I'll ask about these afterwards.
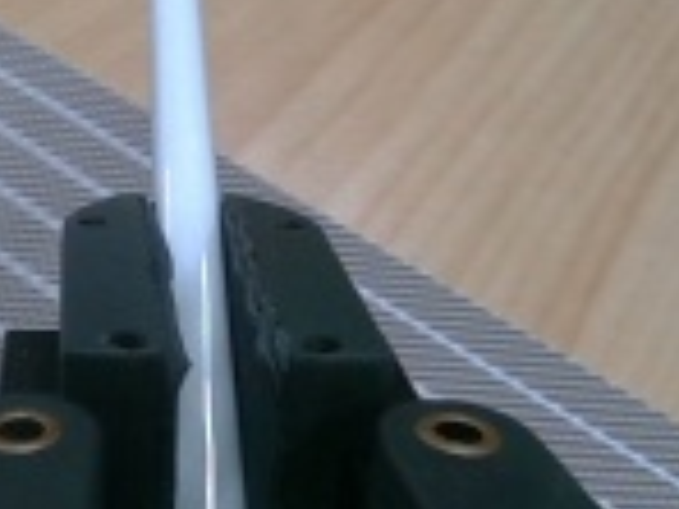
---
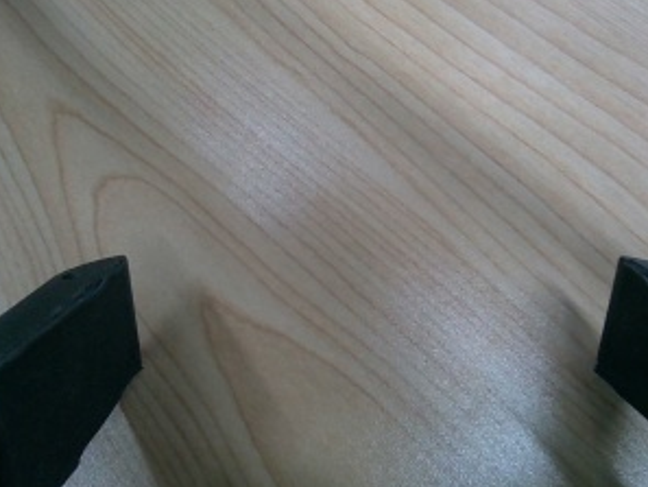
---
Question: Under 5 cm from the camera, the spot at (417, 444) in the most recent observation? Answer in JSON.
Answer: {"result": false}

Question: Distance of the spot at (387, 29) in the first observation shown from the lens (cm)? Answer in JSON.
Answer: {"result_cm": 25}

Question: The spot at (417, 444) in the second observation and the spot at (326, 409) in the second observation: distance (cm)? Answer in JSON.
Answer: {"result_cm": 2}

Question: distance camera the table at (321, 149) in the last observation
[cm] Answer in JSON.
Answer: {"result_cm": 12}

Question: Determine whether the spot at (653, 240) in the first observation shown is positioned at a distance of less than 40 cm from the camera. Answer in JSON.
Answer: {"result": true}

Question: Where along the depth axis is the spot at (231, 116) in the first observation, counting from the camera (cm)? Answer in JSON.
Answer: {"result_cm": 22}

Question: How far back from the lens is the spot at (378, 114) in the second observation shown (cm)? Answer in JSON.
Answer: {"result_cm": 13}

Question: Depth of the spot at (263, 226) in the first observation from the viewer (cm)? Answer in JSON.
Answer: {"result_cm": 11}

